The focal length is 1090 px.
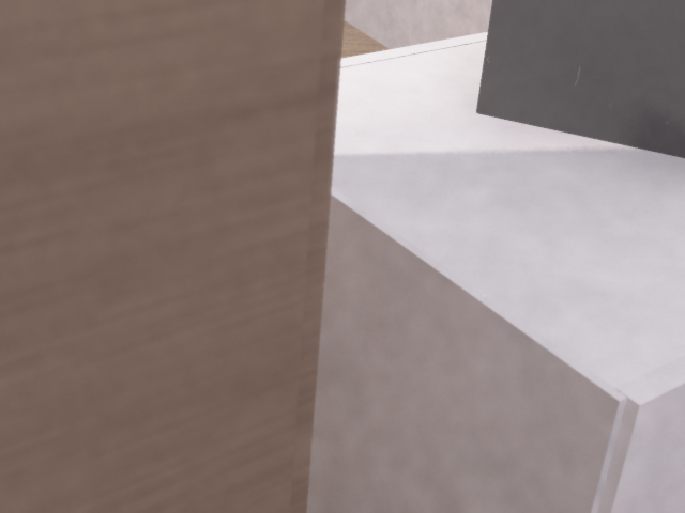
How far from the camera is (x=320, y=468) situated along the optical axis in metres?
0.508

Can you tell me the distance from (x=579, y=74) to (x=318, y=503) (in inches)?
9.24

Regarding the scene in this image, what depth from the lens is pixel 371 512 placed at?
479mm

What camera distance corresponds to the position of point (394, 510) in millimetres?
463

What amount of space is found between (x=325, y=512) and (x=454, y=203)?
0.550 feet

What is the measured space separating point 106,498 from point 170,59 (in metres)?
0.109

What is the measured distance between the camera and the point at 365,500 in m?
0.481

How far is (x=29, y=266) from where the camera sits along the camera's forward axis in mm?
219

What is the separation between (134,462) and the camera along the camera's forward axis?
262mm

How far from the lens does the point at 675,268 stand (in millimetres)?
410

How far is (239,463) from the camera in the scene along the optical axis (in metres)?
0.285

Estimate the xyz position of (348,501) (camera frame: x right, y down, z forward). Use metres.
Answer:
(0.003, 0.111, 0.494)

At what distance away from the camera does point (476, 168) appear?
47.2 cm

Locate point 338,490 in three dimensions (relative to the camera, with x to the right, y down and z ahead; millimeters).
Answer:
(-2, 107, 499)

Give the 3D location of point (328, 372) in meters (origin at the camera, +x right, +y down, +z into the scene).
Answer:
(-0.006, 0.051, 0.480)

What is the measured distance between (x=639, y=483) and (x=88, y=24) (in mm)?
245
